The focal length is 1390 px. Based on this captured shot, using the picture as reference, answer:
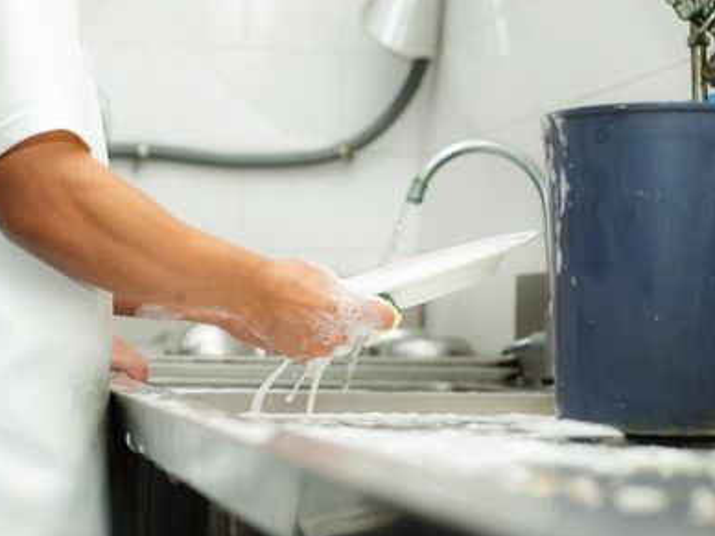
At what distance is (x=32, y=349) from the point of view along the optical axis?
1274mm

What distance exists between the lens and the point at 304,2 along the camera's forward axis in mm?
3237

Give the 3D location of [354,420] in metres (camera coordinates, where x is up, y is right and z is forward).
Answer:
(-0.14, 0.00, 1.24)

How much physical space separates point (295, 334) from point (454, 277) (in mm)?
165

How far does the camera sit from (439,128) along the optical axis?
316 cm

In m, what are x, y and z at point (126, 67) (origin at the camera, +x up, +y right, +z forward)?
(0.46, -0.53, 3.15)

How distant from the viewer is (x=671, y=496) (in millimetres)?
630

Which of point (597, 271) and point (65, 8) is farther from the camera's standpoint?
point (65, 8)

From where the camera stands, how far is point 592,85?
2.34 m

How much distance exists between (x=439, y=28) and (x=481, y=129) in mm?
394

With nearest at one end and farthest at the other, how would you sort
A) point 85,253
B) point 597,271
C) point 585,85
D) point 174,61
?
1. point 597,271
2. point 85,253
3. point 585,85
4. point 174,61

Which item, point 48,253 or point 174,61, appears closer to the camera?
point 48,253

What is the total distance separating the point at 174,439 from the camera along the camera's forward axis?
41.2 inches

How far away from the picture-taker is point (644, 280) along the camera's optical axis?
3.18 ft

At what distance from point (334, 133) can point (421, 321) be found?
1.59ft

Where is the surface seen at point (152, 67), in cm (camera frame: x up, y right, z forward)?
(46, -47, 317)

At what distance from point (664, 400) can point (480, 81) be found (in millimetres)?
1996

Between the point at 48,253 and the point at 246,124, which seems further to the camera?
the point at 246,124

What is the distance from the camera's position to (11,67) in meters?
1.17

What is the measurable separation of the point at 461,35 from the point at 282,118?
18.4 inches

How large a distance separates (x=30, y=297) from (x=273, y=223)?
193cm

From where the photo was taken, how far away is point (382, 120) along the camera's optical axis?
321 cm

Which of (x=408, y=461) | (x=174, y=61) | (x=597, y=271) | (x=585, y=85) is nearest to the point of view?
(x=408, y=461)
